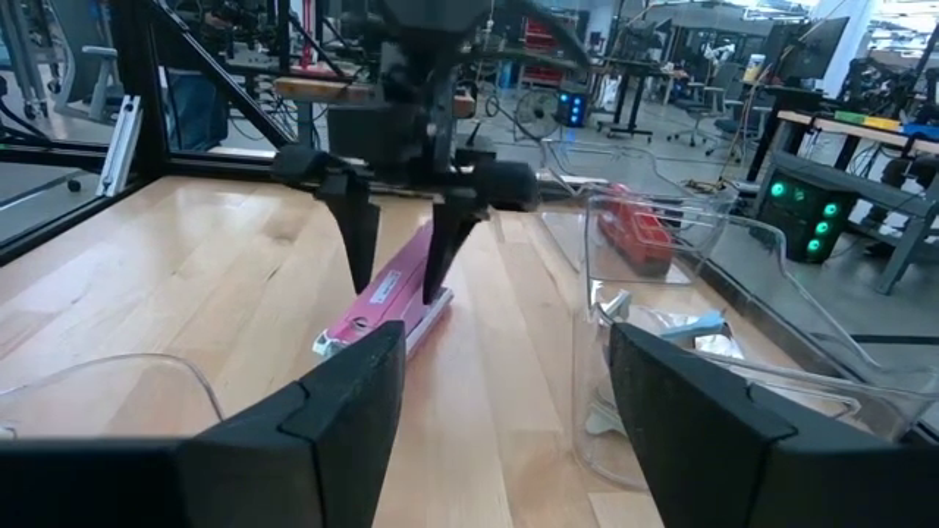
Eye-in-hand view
Compute the distance from the fingertips to the pink stapler.
1. 12.2 cm 2. 3.5 cm 3. 22.8 cm 4. 6.5 cm
3
